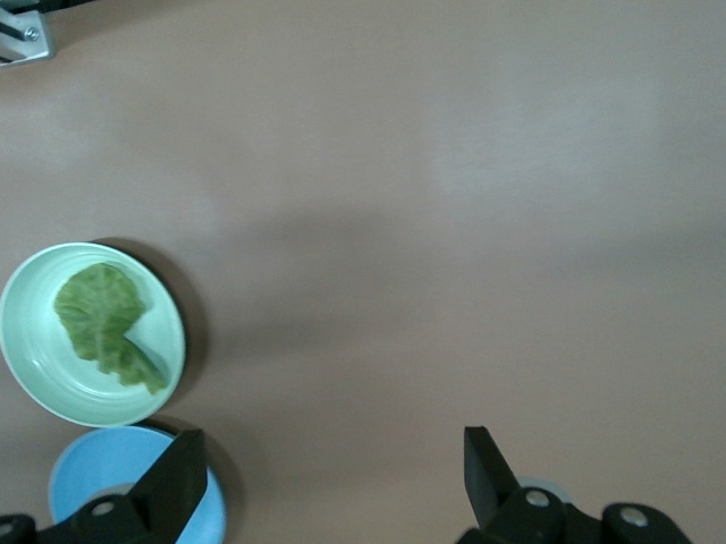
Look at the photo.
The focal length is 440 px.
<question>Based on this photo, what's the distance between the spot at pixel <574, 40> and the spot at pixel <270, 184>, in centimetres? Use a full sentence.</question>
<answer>Measured point to point, the spot at pixel <574, 40> and the spot at pixel <270, 184> are 30.9 centimetres apart.</answer>
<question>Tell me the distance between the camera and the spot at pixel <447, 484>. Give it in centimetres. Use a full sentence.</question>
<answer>Looking through the camera, the spot at pixel <447, 484> is about 47.7 centimetres away.</answer>
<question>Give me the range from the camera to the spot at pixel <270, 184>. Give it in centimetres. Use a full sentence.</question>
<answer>The estimated depth of the spot at pixel <270, 184> from the camera is 43.3 centimetres.</answer>
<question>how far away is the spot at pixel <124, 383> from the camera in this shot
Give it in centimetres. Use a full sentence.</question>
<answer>The spot at pixel <124, 383> is at a depth of 45.4 centimetres.</answer>
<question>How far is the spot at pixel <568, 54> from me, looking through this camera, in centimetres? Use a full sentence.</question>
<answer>The depth at the spot at pixel <568, 54> is 39.2 centimetres.</answer>
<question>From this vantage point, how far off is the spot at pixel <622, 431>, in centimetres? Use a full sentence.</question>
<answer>Looking through the camera, the spot at pixel <622, 431> is about 45.0 centimetres away.</answer>
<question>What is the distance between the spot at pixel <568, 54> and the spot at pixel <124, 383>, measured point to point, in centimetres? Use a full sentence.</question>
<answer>Taking depth into account, the spot at pixel <568, 54> and the spot at pixel <124, 383> are 53.9 centimetres apart.</answer>
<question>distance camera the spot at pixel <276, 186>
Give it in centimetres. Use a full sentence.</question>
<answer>The camera is separated from the spot at pixel <276, 186> by 43.3 centimetres.</answer>
